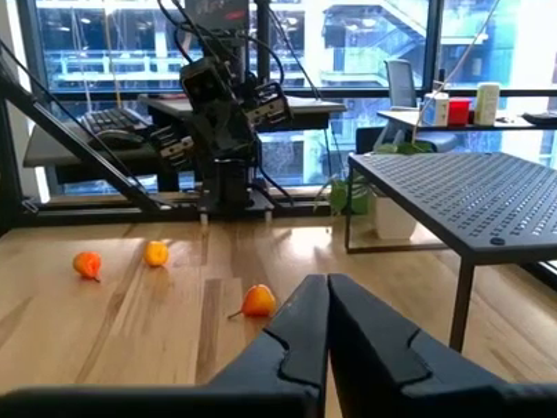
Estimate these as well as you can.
Estimate the distance from the camera to the spot at x=407, y=246. In cm, please. 64.8
Can you measure the spot at x=57, y=20 to the spot at x=279, y=210, in cm? 324.1
From where this photo was taken, how far away is the spot at x=280, y=282, in cm? 54.3
